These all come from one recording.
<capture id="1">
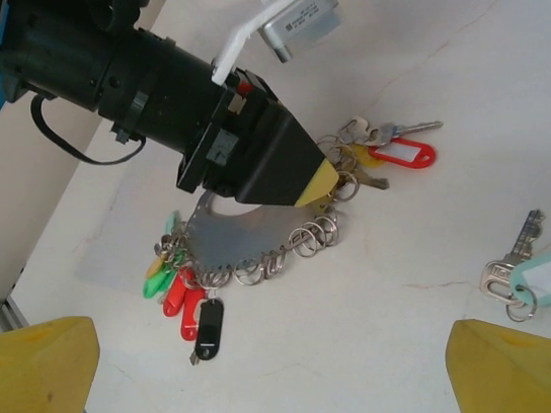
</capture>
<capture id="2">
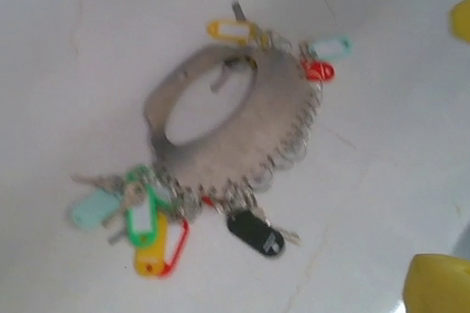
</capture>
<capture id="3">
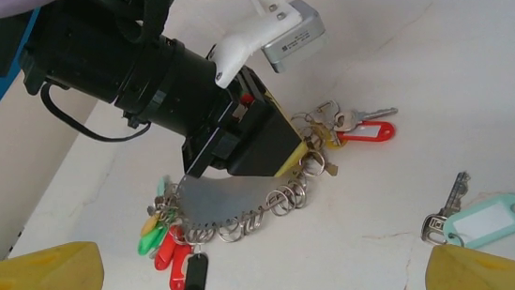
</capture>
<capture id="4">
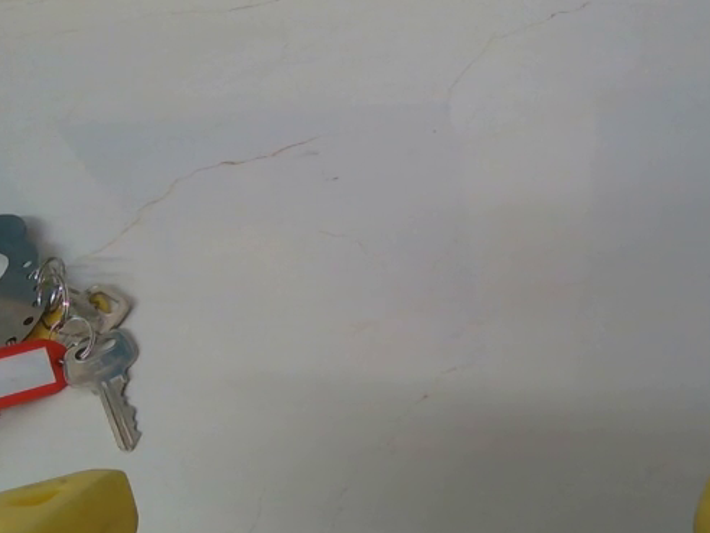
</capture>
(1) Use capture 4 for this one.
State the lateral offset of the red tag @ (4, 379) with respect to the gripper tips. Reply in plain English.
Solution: 14.6 cm left.
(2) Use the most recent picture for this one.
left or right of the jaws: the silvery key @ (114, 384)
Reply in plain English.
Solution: left
